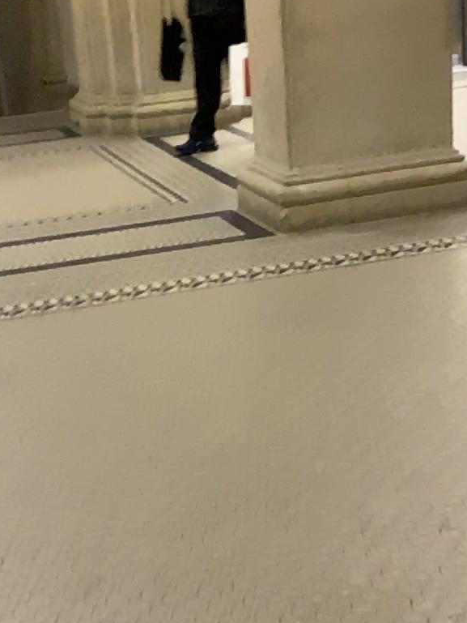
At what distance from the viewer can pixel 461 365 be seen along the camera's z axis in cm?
404

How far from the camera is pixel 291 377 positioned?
13.3 feet

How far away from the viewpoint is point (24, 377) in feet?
14.0

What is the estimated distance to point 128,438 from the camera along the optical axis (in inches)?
145

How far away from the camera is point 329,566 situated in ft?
9.42

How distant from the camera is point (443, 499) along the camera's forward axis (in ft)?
10.4
